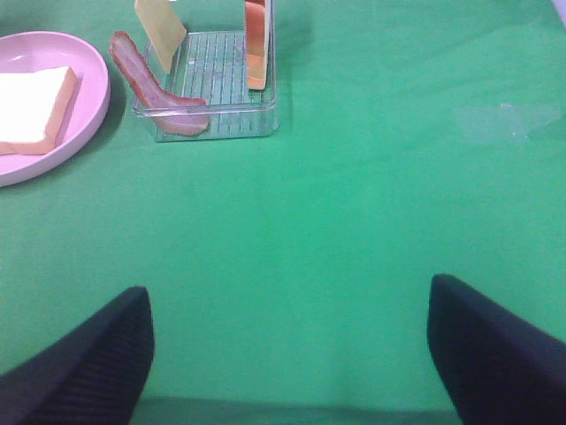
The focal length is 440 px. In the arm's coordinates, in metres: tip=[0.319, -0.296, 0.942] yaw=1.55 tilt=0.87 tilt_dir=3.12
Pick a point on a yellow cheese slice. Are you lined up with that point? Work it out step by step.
Yellow cheese slice: pixel (165, 31)
Spot straight below the gripper: (274, 389)
Offset right in the image ≈ -0.117 m
Offset up in the image ≈ 0.356 m
Image right, in the arm's axes = (cos(yaw), sin(yaw)) = (cos(1.55), sin(1.55)) = (0.021, 1.000)
Image up, in the arm's axes = (-sin(yaw), cos(yaw)) = (-1.000, 0.021)
Move = offset right * image right + offset up * image up = -0.117 * (0.021, 1.000) + 0.356 * (-1.000, 0.021) = (-0.358, -0.110) m
Goal = tip + move = (0.319, -0.296) + (-0.358, -0.110) = (-0.039, -0.406) m
Length of the move = sqrt((-0.358)^2 + (-0.110)^2) = 0.375 m
Lined up (within 0.02 m)? 0.375 >= 0.02, so no
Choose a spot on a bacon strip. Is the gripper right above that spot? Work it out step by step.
Bacon strip: pixel (130, 62)
Spot straight below the gripper: (274, 389)
Offset right in the image ≈ -0.127 m
Offset up in the image ≈ 0.260 m
Image right, in the arm's axes = (cos(yaw), sin(yaw)) = (cos(1.55), sin(1.55)) = (0.021, 1.000)
Image up, in the arm's axes = (-sin(yaw), cos(yaw)) = (-1.000, 0.021)
Move = offset right * image right + offset up * image up = -0.127 * (0.021, 1.000) + 0.260 * (-1.000, 0.021) = (-0.263, -0.122) m
Goal = tip + move = (0.319, -0.296) + (-0.263, -0.122) = (0.056, -0.418) m
Length of the move = sqrt((-0.263)^2 + (-0.122)^2) = 0.290 m
Lined up (within 0.02 m)? 0.290 >= 0.02, so no
